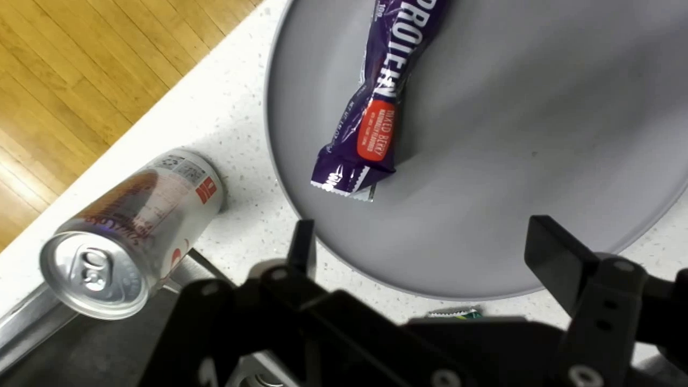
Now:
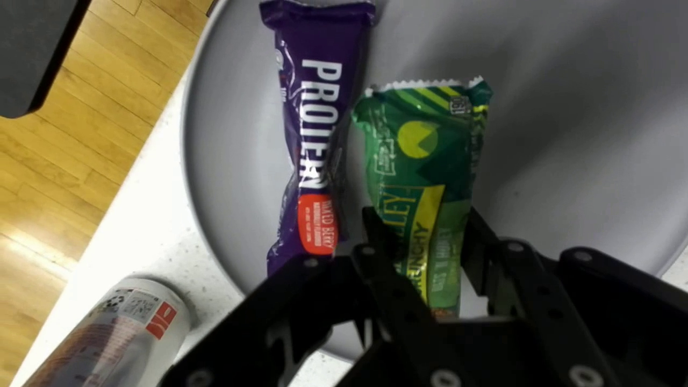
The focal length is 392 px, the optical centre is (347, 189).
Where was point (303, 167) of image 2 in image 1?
[383, 75]
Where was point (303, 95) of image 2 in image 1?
[399, 14]
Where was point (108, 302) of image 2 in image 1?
[163, 161]
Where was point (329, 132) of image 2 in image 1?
[410, 50]
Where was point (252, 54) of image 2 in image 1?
out of view
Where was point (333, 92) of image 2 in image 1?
[423, 19]
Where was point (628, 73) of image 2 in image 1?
[647, 72]
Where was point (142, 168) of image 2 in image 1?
[224, 50]
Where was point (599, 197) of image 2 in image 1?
[595, 171]
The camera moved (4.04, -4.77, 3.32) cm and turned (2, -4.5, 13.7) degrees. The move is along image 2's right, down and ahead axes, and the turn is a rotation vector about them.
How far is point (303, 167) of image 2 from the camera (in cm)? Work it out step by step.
Match in image 1: (383, 75)
Lens distortion: small
Without the rotation = (383, 75) rotated by (-2, 4.5, -13.7) degrees = (387, 80)
Disparity in y = 80 − 167 = -87 px
Pixels from centre = 80 − 189 = -109 px
Depth = (focal length × move down − pixels from centre × move ahead) / disparity = (392 × (-4.77) − (-109) × 3.32) / (-87) = (-1869.84 − (-361.88)) / (-87) = -1507.96 / (-87) = 17.3 cm
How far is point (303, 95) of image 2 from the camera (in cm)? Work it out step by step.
Match in image 1: (399, 14)
Lens distortion: small
Without the rotation = (399, 14) rotated by (-2, 4.5, -13.7) degrees = (388, 18)
Disparity in x = 388 − 303 = 85 px
Pixels from centre = 388 − 347 = 41 px
Depth = (focal length × move right − pixels from centre × move ahead) / disparity = (392 × 4.04 − 41 × 3.32) / 85 = (1583.68 − 136.12) / 85 = 1447.56 / 85 = 17.0 cm
